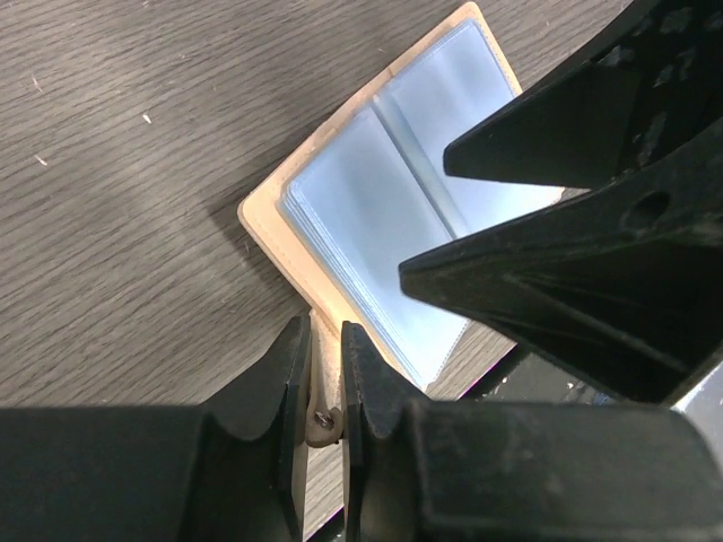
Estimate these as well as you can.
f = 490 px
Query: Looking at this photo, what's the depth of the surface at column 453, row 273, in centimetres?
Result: 14.2cm from the camera.
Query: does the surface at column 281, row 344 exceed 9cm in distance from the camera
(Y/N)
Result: Y
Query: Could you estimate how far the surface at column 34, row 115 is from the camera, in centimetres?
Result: I'd estimate 14.0cm.
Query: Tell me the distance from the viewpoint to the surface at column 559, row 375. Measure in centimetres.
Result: The depth is 27.6cm.
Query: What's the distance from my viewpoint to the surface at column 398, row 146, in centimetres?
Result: That's 19.6cm.
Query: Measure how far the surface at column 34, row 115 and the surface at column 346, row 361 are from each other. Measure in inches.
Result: Close to 4.7in.
